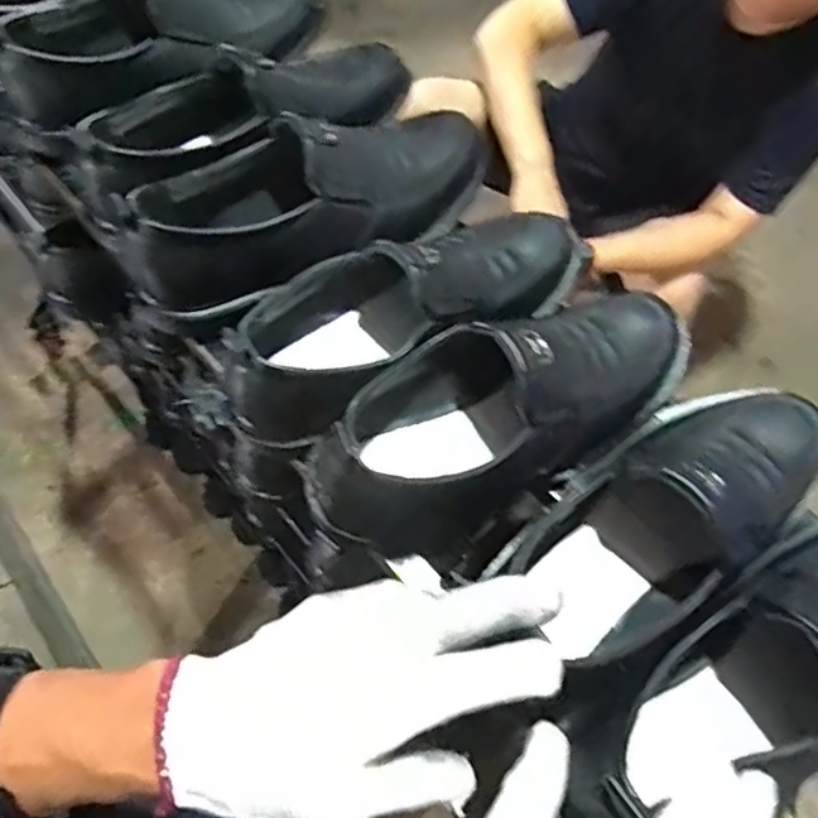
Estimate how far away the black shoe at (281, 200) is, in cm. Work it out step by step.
Edge pixels: (121, 263), (484, 140)
Real size across the view: about 28.1 cm
Apparent size = sqrt((484 - 121)^2 + (263 - 140)^2) = 383 px
Focal length: about 710 px
Depth = focal length * real size / apparent size = 710 * 28.1 / 383 = 52.1 cm
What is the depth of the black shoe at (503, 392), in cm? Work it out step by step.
Edge pixels: (320, 525), (655, 298)
Real size across the view: about 25.1 cm
Apparent size = sqrt((655 - 320)^2 + (525 - 298)^2) = 405 px
Depth = focal length * real size / apparent size = 710 * 25.1 / 405 = 44.0 cm
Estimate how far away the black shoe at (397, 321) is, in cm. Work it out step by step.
Edge pixels: (231, 407), (569, 223)
Real size across the view: about 25.5 cm
Apparent size = sqrt((569 - 231)^2 + (407 - 223)^2) = 385 px
Depth = focal length * real size / apparent size = 710 * 25.5 / 385 = 47.0 cm
